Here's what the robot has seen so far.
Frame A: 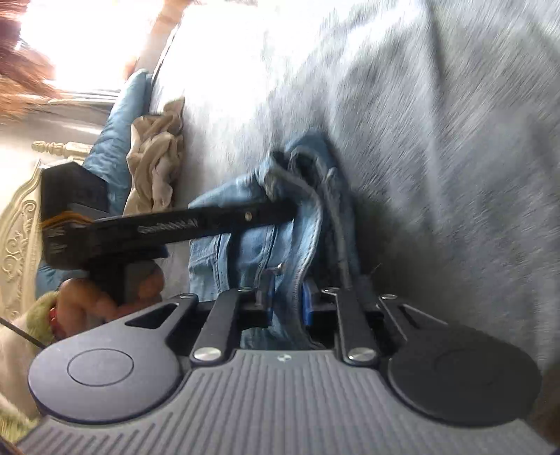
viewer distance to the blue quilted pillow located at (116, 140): 86.8 cm
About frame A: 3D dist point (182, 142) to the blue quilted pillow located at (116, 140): 55.8 cm
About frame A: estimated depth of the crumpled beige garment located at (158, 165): 50.1 cm
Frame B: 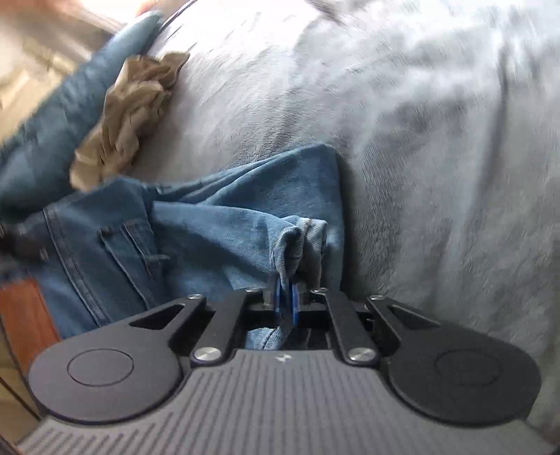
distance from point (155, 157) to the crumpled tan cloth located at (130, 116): 11.6 cm
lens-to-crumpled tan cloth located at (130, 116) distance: 39.1 cm
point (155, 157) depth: 38.0 cm
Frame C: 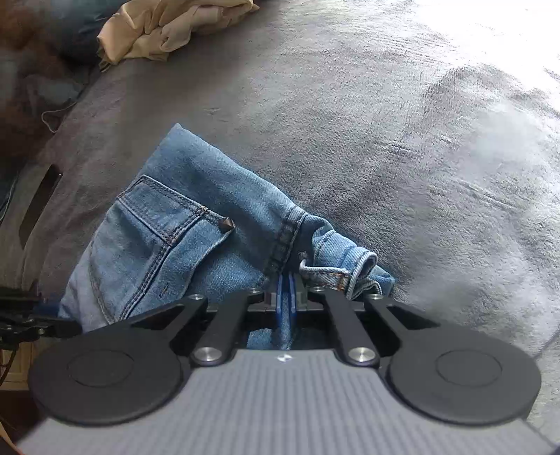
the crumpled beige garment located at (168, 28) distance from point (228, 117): 21.7 cm
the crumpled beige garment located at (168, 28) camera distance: 27.7 cm
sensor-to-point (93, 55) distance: 39.0 cm
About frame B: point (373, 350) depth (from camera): 5.8 cm
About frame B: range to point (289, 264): 13.5 cm
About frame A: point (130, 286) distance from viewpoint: 16.0 cm
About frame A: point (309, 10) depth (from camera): 26.5 cm
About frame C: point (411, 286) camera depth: 15.8 cm
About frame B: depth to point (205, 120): 32.9 cm
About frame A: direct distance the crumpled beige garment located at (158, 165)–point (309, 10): 41.8 cm
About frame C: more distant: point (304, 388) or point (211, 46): Point (211, 46)
